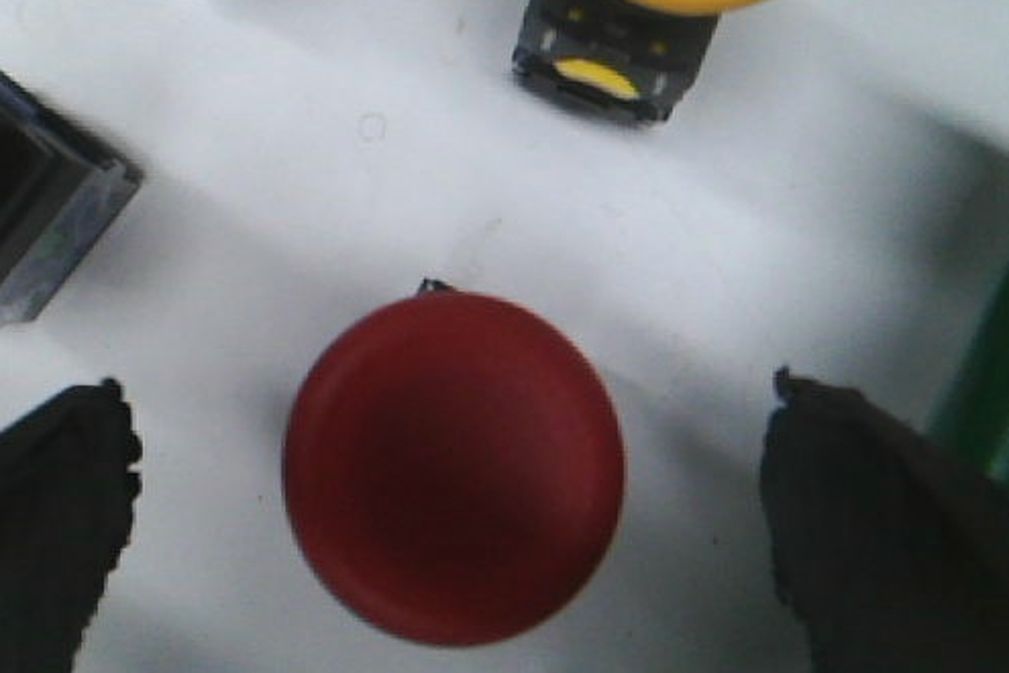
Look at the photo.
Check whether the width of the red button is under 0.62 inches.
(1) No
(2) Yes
(1) No
